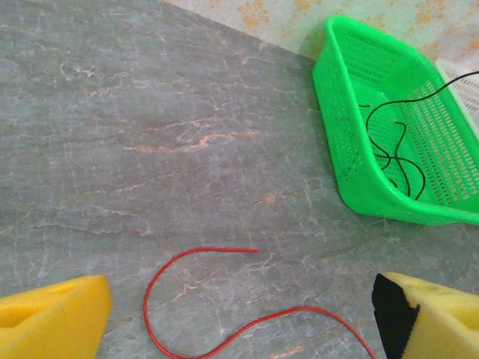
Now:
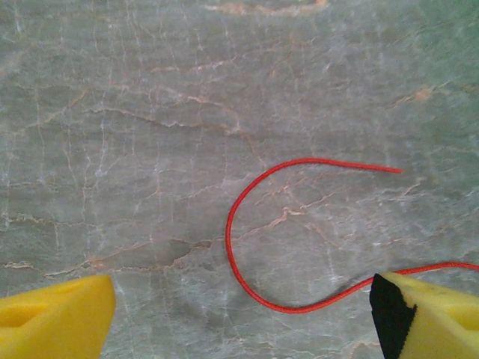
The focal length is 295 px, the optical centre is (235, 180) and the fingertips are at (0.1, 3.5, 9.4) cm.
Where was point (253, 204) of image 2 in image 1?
[162, 285]
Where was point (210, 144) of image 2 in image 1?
[129, 244]
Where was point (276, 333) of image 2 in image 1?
out of view
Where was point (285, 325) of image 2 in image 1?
out of view
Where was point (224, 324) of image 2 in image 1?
out of view
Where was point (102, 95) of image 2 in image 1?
[44, 214]
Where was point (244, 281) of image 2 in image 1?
[158, 343]
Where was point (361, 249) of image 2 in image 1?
[238, 307]
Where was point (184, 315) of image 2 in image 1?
out of view
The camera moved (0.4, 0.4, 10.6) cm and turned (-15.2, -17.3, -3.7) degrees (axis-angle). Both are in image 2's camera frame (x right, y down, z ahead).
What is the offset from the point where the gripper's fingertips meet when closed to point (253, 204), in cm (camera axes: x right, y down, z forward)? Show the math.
Match in image 1: (162, 285)
Lens distortion: small
Corrected for the turn = (162, 285) rotated by (15.2, 17.3, 3.7) degrees = (251, 199)
Disparity in y = 199 − 204 = -5 px, too small to triangulate
Depth by eye ≈ 19.6 cm
Right of the camera = (x − centre x) × depth ÷ focal length = (253 − 235) × 19.6 ÷ 295 = 1.2 cm
Down from the camera = (y − centre y) × depth ÷ focal length = (204 − 180) × 19.6 ÷ 295 = 1.6 cm
From the fingertips = (right, down, depth) − fingertips = (1.2, 1.6, 19.6) − (0.1, 3.5, 9.4) = (1.1, -1.9, 10.2) cm
Would closing now pinch that exact spot? no
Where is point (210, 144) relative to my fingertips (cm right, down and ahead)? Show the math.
Match in image 1: (129, 244)
Lens distortion: small, but the point shifts too little to triangulate reliably
Depth by eye ≈ 20.2 cm
Right of the camera = (x − centre x) × depth ÷ focal length = (210 − 235) × 20.2 ÷ 295 = -1.7 cm
Down from the camera = (y − centre y) × depth ÷ focal length = (144 − 180) × 20.2 ÷ 295 = -2.5 cm
From the fingertips = (right, down, depth) − fingertips = (-1.7, -2.5, 20.2) − (0.1, 3.5, 9.4) = (-1.8, -6.0, 10.8) cm
Would closing now pinch that exact spot? no
